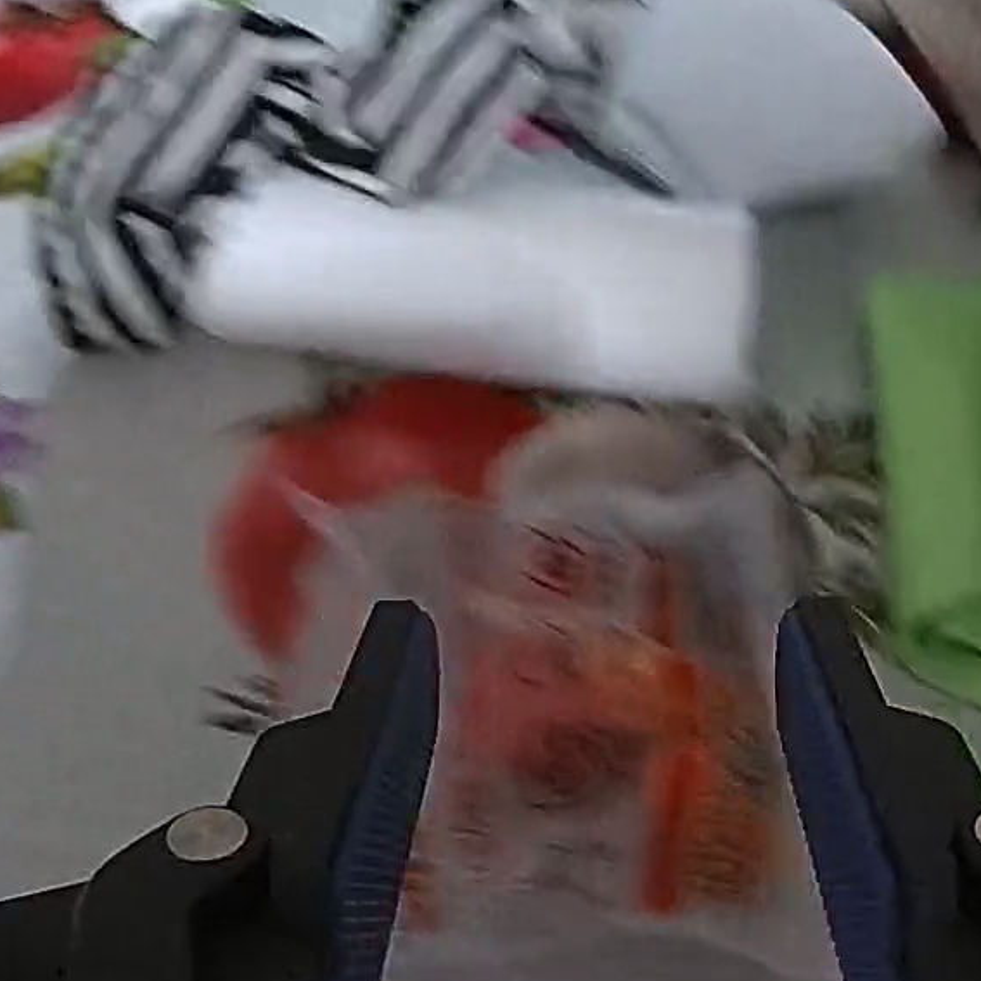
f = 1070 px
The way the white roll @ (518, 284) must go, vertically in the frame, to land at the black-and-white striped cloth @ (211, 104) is up.
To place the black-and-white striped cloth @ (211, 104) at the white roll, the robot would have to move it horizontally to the right in the image.
